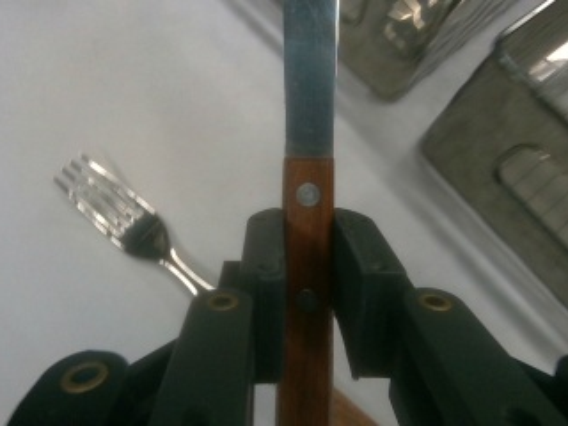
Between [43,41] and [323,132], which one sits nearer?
[323,132]

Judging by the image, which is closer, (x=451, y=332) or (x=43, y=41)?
(x=451, y=332)

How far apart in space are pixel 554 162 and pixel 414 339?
115 mm

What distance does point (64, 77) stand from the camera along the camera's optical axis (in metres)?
0.215

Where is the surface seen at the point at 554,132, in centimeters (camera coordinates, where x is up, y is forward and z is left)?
(2.7, 13.3, -9.2)

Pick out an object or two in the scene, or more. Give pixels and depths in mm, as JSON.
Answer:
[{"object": "knife", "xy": [309, 107], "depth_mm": 86}]

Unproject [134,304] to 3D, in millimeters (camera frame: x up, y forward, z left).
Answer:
(-44, 182, 72)

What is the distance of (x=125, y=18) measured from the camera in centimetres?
22.8

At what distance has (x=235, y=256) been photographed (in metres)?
0.191

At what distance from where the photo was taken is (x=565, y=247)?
164mm

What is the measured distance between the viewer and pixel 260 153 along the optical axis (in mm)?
207

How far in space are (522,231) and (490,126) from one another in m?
0.056

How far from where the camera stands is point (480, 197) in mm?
190

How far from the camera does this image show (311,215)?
88mm

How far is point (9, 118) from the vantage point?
0.207 meters

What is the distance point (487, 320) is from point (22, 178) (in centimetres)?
24.6

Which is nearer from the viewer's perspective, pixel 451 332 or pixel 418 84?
pixel 451 332

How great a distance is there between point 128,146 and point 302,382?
164 millimetres
